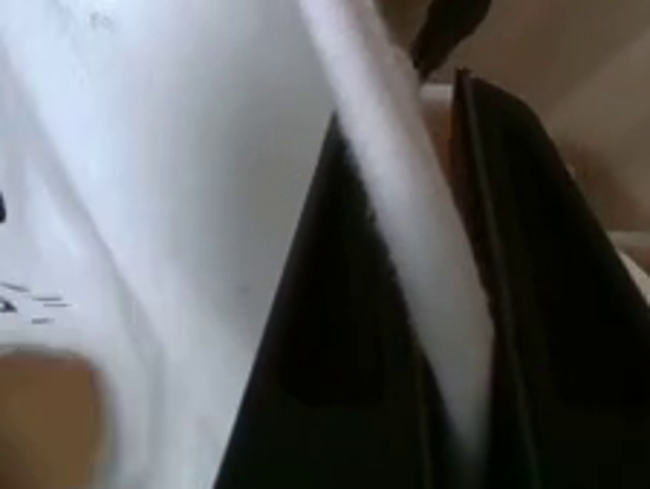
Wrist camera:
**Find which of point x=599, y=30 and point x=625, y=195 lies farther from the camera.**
point x=625, y=195

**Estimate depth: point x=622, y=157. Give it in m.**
1.38

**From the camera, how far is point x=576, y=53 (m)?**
1.27

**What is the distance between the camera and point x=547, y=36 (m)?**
1.28

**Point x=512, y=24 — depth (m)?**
1.30

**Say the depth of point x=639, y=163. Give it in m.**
1.37

